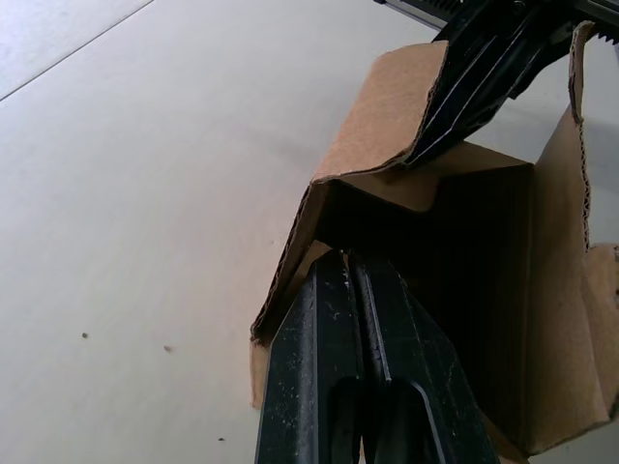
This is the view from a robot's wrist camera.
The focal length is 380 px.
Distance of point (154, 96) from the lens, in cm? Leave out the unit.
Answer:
21.5
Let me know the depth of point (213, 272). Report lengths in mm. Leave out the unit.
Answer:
161
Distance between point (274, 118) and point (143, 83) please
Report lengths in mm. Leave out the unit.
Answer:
78
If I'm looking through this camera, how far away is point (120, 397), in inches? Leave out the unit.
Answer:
5.0
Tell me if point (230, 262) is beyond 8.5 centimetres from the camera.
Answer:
yep
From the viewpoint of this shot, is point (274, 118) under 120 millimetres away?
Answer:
nope
